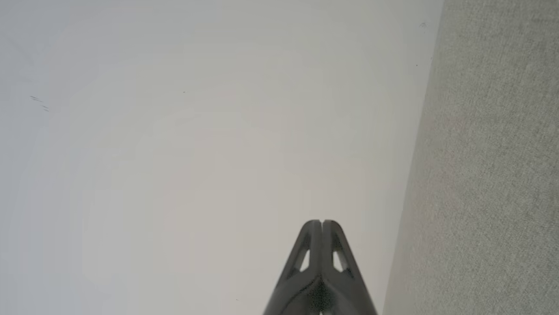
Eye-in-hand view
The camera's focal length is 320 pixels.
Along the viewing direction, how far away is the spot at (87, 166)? 66.0 centimetres
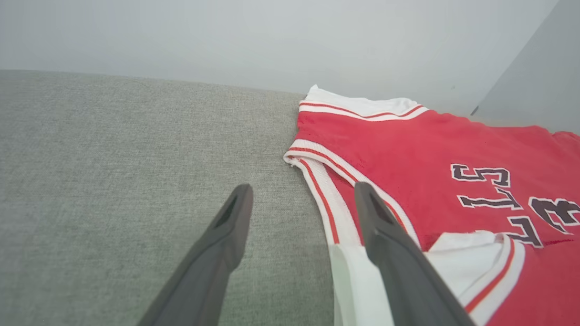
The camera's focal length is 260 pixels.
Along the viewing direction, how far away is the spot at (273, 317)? 13.5 centimetres
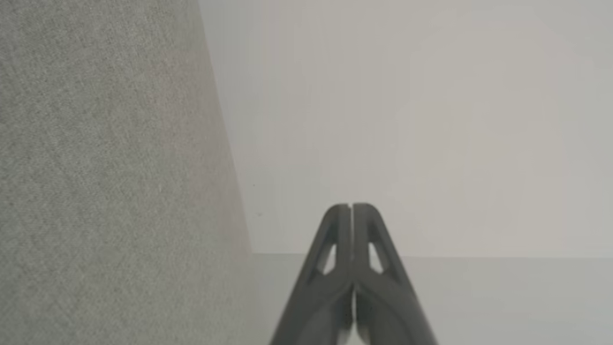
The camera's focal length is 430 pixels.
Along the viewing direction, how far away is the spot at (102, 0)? 21.6 centimetres
